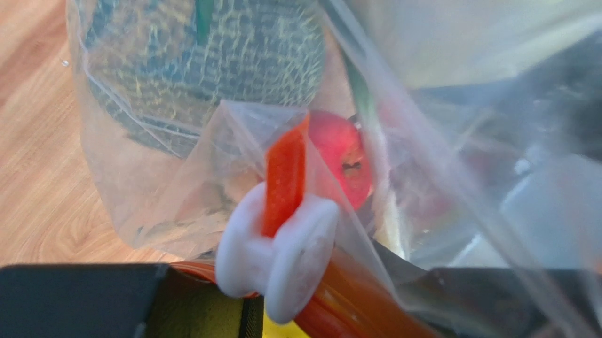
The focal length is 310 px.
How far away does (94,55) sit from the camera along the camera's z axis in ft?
0.56

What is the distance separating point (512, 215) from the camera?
10.15 inches

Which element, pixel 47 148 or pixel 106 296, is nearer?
pixel 106 296

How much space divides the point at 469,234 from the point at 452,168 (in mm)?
60

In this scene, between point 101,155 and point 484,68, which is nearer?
point 101,155

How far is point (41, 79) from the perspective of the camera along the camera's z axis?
192 millimetres

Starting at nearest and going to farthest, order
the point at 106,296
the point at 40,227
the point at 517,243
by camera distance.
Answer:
the point at 106,296 → the point at 40,227 → the point at 517,243

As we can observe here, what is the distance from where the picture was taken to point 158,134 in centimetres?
17.8

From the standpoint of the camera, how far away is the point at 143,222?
0.22 meters

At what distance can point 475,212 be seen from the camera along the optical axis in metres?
0.26

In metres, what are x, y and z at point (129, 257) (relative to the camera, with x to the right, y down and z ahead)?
(-0.140, 0.068, 0.241)

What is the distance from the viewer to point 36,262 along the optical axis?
0.720 ft

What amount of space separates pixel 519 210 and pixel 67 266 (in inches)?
12.04

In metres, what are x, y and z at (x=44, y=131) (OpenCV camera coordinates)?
(-0.173, -0.027, 0.200)

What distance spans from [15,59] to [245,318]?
0.23 metres

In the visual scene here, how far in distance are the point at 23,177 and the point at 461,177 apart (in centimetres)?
32.5

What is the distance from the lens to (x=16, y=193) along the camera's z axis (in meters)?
0.20
